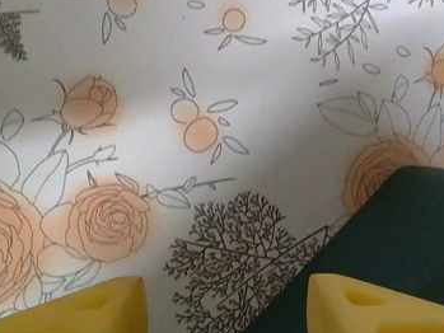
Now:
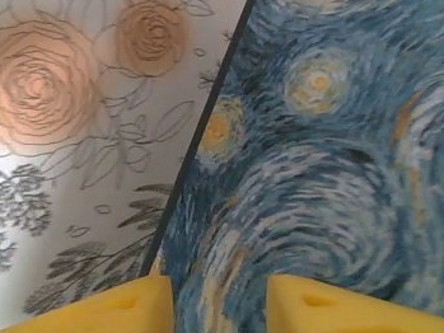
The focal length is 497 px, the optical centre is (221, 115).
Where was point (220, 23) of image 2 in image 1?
out of view
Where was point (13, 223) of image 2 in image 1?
hidden
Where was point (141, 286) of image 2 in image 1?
on the gripper
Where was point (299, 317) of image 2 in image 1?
on the gripper
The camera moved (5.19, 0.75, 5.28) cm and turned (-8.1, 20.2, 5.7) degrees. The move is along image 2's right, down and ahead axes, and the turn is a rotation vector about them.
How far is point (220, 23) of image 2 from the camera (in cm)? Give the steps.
Same point in image 1: out of view, so can't triangulate
Estimated depth ≈ 18.9 cm
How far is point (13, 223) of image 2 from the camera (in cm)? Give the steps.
Same point in image 1: hidden, so can't triangulate
Estimated depth ≈ 15.1 cm
